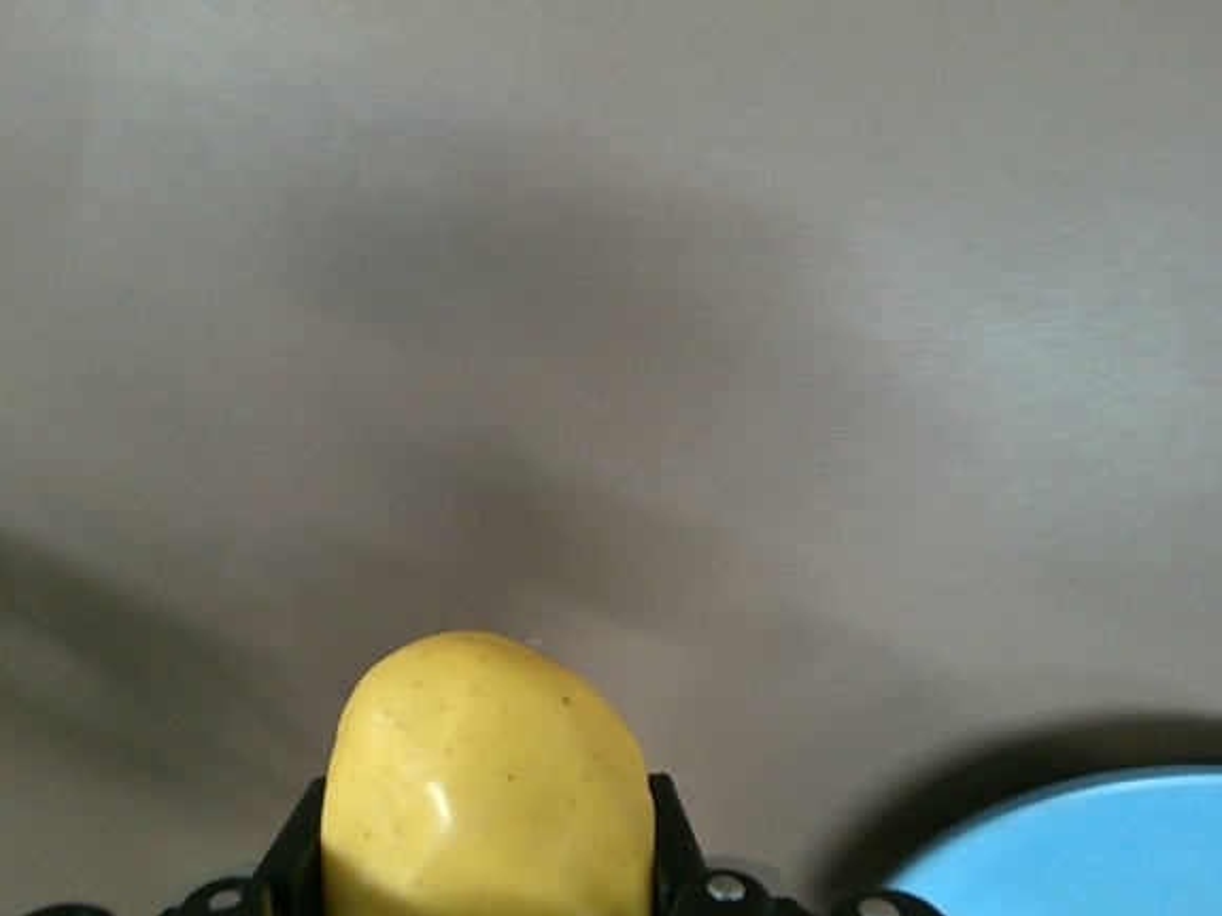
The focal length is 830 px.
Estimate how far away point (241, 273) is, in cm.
25.0
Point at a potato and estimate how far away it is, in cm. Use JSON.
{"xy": [487, 827], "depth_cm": 12.4}
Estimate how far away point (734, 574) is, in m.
0.238
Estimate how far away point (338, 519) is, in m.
0.263
